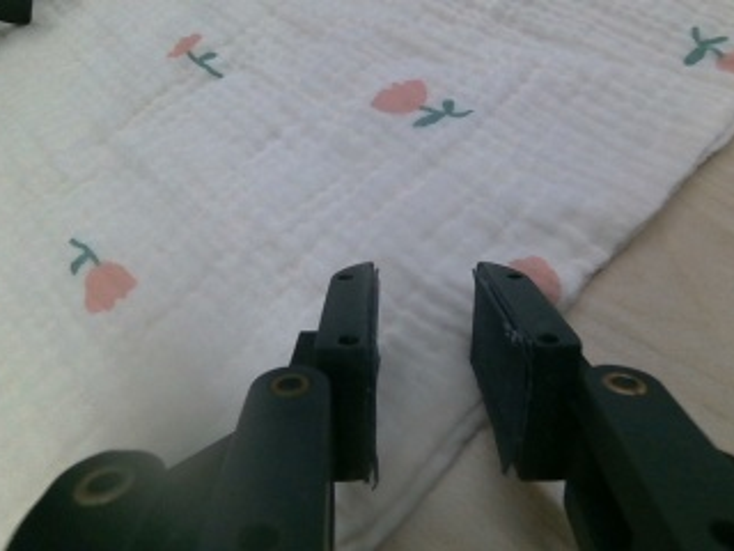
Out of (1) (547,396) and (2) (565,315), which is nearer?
(1) (547,396)

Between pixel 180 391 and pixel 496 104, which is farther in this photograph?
pixel 496 104

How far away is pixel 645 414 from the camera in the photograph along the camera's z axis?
0.198 feet

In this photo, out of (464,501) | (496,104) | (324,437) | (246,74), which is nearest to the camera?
(324,437)

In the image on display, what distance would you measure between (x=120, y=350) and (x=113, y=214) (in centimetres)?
4.7

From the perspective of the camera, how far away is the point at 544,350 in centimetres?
6.8

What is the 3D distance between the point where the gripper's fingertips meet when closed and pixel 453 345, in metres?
0.01

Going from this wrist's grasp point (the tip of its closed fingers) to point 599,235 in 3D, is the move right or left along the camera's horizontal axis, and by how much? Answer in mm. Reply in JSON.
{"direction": "right", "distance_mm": 45}

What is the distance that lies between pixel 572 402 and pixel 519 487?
36 millimetres

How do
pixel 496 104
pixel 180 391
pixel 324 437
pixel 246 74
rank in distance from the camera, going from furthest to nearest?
1. pixel 246 74
2. pixel 496 104
3. pixel 180 391
4. pixel 324 437

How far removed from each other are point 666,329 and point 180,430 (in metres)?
0.10

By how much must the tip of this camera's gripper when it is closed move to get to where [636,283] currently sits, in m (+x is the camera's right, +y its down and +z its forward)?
(0.050, -0.005, 0.001)

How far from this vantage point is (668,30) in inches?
5.95

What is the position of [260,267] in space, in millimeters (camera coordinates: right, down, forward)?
(-28, -2, 133)

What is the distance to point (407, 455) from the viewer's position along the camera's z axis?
0.10m

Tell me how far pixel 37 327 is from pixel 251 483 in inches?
4.52

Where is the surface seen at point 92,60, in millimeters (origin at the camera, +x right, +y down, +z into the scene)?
(-106, -83, 196)

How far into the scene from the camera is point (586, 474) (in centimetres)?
6.6

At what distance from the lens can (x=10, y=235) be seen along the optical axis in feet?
0.51

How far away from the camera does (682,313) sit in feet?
0.35

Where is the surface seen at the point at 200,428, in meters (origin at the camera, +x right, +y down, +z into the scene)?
(-0.032, 0.029, 0.097)

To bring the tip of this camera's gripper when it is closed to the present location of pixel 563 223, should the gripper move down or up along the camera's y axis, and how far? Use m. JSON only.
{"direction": "up", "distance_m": 0.019}

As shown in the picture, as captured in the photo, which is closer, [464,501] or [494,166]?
[464,501]

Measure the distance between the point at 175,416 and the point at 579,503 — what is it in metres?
0.07

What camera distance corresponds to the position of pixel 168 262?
0.456ft

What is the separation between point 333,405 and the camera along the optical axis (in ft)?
0.23

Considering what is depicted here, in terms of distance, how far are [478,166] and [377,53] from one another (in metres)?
0.06
